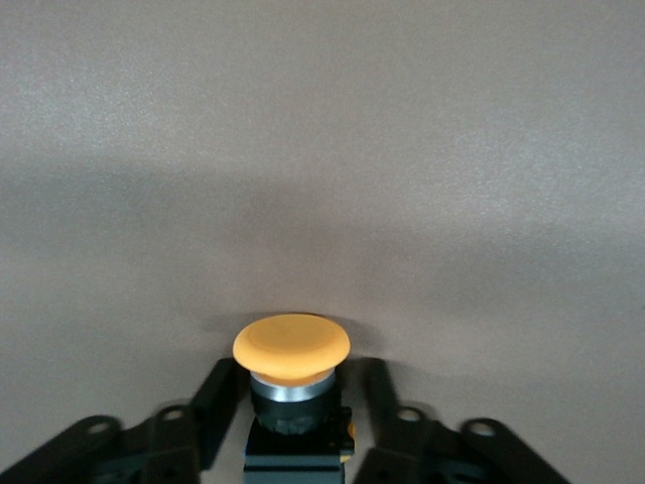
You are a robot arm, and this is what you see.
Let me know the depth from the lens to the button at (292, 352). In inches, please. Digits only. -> 4.7
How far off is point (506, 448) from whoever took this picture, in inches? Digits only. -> 3.9
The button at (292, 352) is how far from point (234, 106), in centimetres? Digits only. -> 8.5
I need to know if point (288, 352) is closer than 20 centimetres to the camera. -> yes
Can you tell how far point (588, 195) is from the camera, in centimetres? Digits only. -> 13.7
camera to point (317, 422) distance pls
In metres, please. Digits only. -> 0.125
